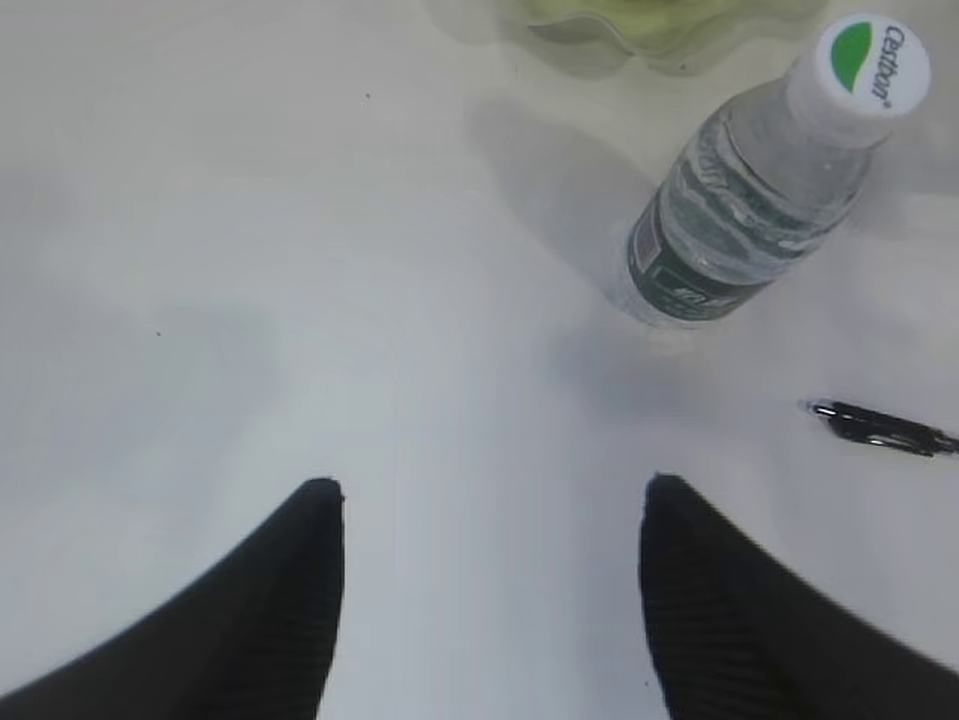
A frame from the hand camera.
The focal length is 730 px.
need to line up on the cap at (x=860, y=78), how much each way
Right 0.096 m, up 0.066 m.

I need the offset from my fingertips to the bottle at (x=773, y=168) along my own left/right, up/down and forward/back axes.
Right 0.086 m, up 0.039 m, forward 0.129 m.

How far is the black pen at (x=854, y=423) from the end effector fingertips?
0.283 m.

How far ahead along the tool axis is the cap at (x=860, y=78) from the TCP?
0.104 m.

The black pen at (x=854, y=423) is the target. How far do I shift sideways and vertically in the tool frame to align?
Right 0.170 m, down 0.089 m.

